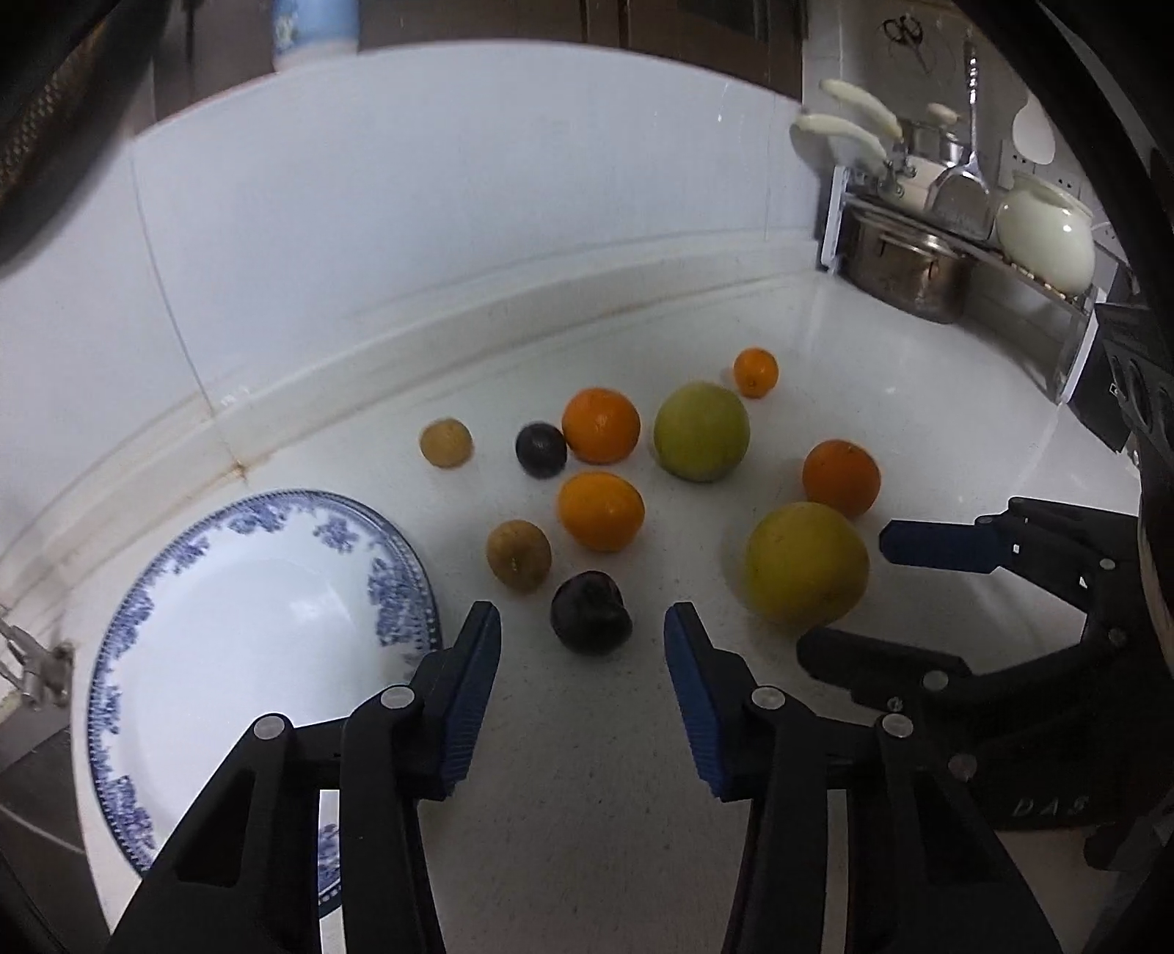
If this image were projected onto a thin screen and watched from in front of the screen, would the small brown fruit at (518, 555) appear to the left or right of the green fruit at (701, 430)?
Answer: left
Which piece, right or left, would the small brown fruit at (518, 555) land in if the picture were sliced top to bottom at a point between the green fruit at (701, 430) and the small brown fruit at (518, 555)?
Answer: left
